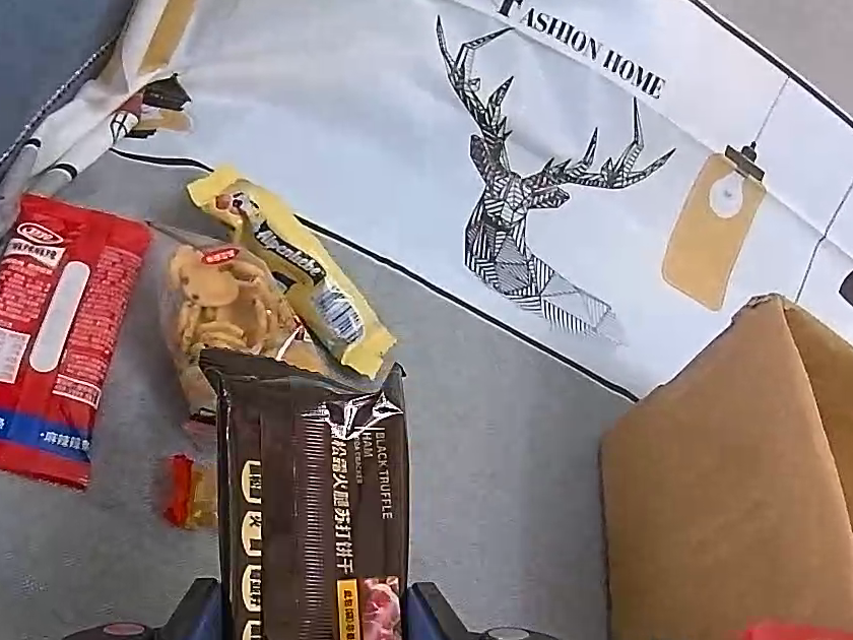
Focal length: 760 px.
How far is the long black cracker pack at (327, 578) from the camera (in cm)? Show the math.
Actual span ≈ 3.6 cm
Opposite edges: (221, 580), (408, 577)
Span in pixels = √((408 − 221)² + (580 − 577)²) = 187 px
Depth = focal length × actual span / span in pixels = 760 × 3.6 / 187 = 14.6 cm
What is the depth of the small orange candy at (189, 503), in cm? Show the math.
Actual span ≈ 2.6 cm
Opposite edges: (189, 458), (189, 529)
Span in pixels = 529 − 458 = 71 px
Depth = focal length × actual span / span in pixels = 760 × 2.6 / 71 = 27.8 cm
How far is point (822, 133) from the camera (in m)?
0.45
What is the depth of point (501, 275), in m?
0.44
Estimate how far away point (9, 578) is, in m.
0.23
